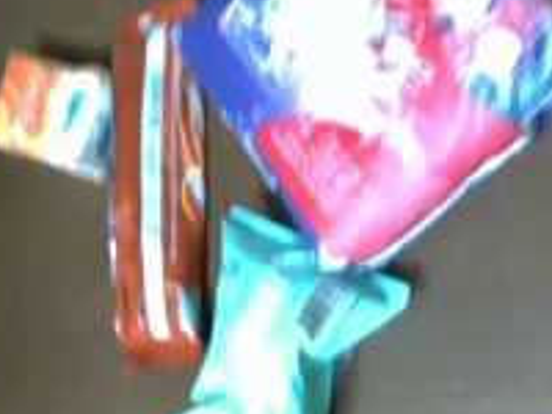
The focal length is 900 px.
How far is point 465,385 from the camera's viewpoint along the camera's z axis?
36.1 centimetres

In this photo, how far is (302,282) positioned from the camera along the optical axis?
1.186 ft

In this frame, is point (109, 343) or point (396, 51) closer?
point (396, 51)

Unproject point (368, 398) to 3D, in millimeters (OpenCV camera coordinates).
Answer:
(38, 81, 380)

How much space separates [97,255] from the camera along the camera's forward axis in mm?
463

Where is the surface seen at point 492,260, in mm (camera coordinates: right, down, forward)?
(83, 21, 360)

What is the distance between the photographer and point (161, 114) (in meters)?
0.425

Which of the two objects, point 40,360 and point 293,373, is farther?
point 40,360

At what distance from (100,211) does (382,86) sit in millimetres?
197

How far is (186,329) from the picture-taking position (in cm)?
41.0

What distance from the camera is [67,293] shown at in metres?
0.472

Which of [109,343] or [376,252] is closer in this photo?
[376,252]

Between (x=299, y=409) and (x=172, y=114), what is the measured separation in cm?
15.5

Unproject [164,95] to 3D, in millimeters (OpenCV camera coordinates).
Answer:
(-54, -53, 426)

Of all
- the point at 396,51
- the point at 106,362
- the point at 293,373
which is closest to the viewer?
the point at 396,51

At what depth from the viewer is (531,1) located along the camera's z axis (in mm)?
305

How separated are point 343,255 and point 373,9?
0.294 ft

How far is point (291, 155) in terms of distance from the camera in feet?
1.131

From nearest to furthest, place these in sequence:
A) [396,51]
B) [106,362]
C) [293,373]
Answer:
1. [396,51]
2. [293,373]
3. [106,362]

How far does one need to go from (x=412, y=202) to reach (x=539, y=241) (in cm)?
5.8

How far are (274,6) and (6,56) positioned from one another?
0.229m

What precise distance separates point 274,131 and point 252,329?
0.259 feet

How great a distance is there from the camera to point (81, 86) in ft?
1.439
